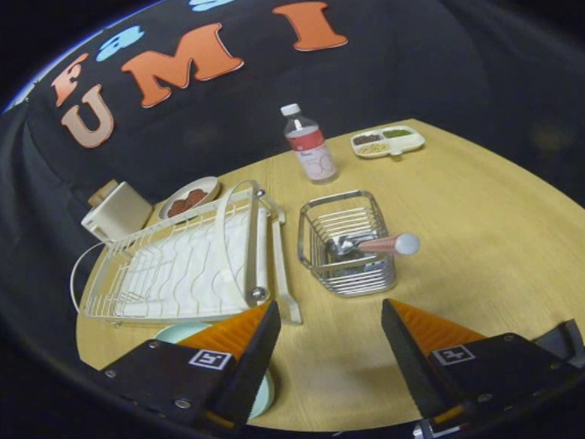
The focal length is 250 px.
1. distance camera the bottle @ (x=310, y=145)
A. 16.9 cm
B. 39.4 cm
C. 25.9 cm
B
2. Has the white dish rack @ (x=178, y=265) got more than 70 cm of space between it and the camera?
A. No
B. Yes
A
3. Of the small dish @ (x=190, y=197) and the pale green plate @ (x=180, y=332), which sits deeper in the scene?
A. the pale green plate
B. the small dish
B
4. How far into the scene is the divided tray @ (x=388, y=141), counting from the camera?
A. 11.4 cm
B. 5.6 cm
C. 47.1 cm
D. 23.1 cm
C
5. How far into the scene is the cream box @ (x=117, y=211), counting from the camera?
A. 26.2 cm
B. 54.9 cm
B
6. How far away does the wooden table @ (x=508, y=257) sit from the point where this was shot?
A. 19.6 cm
B. 29.4 cm
C. 13.0 cm
A
